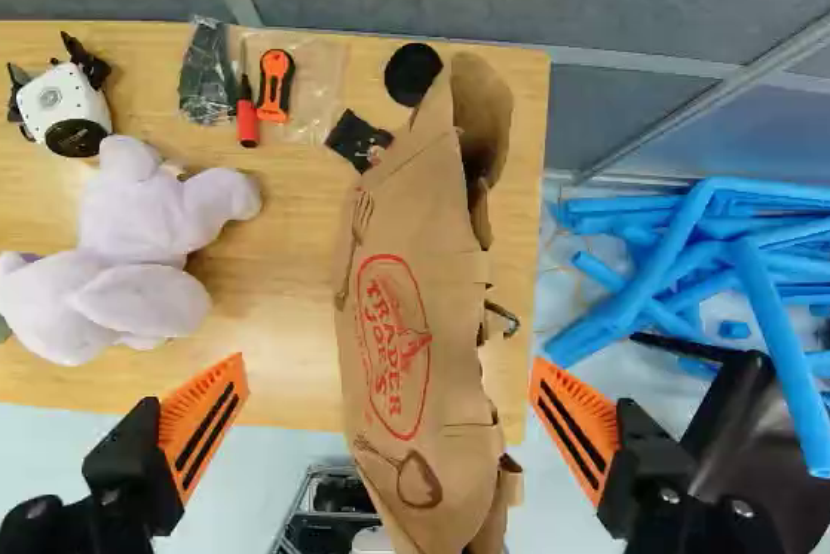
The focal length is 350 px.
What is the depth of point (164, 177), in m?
0.431
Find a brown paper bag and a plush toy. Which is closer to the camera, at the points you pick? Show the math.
Brown paper bag: at (410, 278), depth: about 30.2 cm
Plush toy: at (119, 288), depth: about 37.0 cm
Comparison: 30.2 < 37.0
Closer: brown paper bag
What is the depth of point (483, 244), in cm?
22.4
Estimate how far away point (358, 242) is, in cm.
37.1
